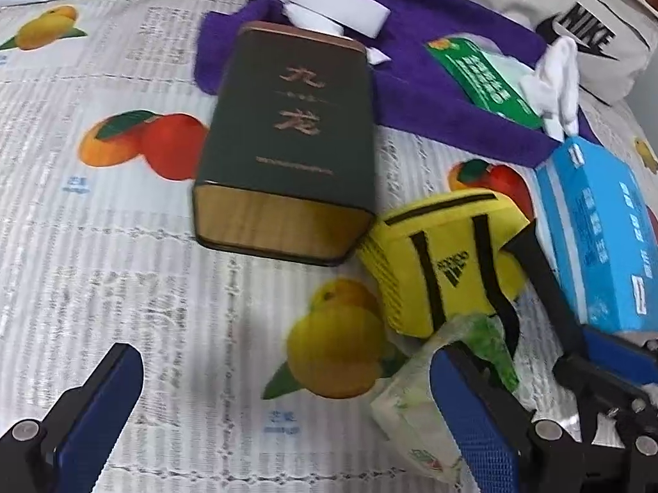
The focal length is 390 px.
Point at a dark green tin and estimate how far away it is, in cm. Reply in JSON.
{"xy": [287, 136], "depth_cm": 16.7}
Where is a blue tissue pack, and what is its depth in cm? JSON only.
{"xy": [601, 233], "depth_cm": 20.0}
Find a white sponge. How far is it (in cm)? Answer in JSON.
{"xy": [345, 4], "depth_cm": 27.0}
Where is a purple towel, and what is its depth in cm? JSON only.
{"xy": [453, 105], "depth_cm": 24.4}
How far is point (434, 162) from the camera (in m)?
0.263
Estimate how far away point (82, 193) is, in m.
0.206
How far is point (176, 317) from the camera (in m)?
0.186
